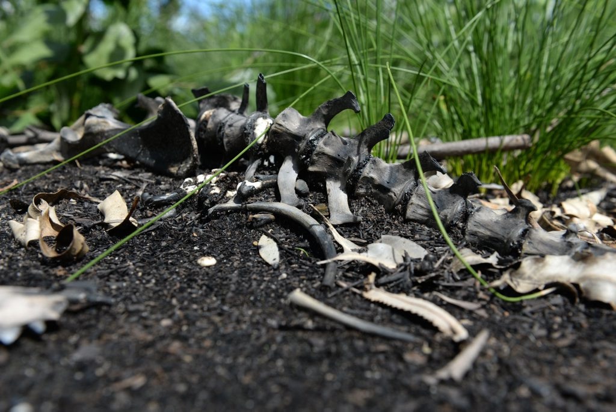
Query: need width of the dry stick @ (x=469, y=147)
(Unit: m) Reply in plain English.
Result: Looks like 0.012 m.
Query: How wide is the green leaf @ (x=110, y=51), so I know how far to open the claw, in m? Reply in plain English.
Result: That'd be about 0.064 m.
